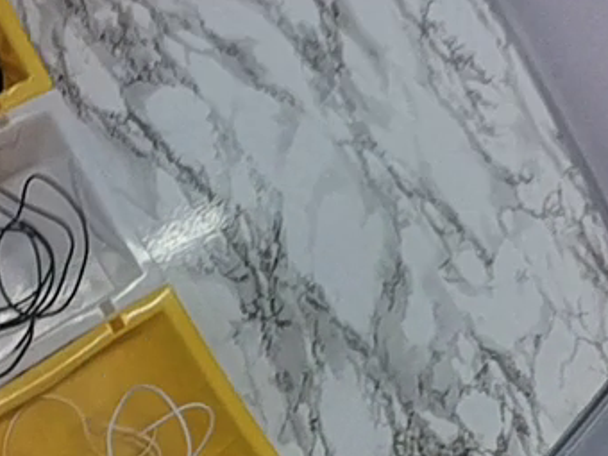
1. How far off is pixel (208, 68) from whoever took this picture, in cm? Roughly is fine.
Looks like 44 centimetres.
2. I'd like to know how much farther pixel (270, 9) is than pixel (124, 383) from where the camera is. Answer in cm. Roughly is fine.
Pixel (270, 9) is farther by 12 centimetres.
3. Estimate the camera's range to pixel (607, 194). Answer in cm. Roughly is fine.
Looks like 61 centimetres.
